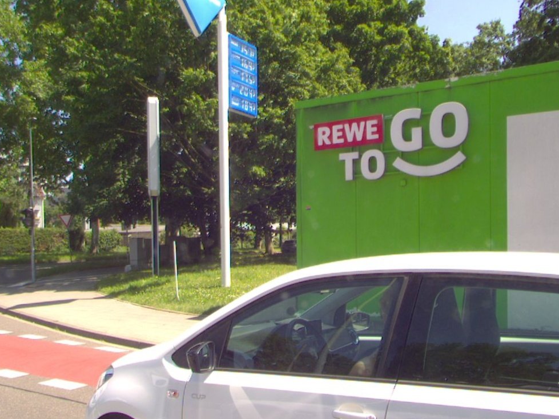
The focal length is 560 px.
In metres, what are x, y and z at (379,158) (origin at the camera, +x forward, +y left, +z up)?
(9.44, -1.67, 0.80)

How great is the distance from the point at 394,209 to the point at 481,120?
1.87 metres

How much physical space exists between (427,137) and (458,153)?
0.55m

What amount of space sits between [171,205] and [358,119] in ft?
62.4

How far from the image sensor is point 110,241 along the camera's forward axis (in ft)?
225

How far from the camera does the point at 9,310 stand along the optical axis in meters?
12.7

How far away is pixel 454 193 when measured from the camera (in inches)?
350

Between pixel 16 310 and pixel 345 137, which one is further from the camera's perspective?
pixel 16 310

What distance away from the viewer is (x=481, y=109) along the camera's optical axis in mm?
8733

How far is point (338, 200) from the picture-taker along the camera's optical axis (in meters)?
9.93

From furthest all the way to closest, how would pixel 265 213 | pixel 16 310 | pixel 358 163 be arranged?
1. pixel 265 213
2. pixel 16 310
3. pixel 358 163

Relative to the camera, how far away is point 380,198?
9516 mm

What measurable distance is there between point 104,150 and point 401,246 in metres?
15.3

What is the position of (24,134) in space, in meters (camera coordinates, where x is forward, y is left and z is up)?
(48.51, 22.09, 6.22)

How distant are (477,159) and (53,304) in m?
10.0

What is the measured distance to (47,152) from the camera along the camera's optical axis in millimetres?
43076

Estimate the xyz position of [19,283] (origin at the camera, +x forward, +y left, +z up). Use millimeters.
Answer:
(22397, 10534, -2896)

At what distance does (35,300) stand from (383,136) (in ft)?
33.0

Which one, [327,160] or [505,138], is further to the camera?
[327,160]

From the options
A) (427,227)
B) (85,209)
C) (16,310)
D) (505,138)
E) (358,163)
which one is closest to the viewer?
(505,138)

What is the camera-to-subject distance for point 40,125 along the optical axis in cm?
4483

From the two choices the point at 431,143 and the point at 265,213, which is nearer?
the point at 431,143

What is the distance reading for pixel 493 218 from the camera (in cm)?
857
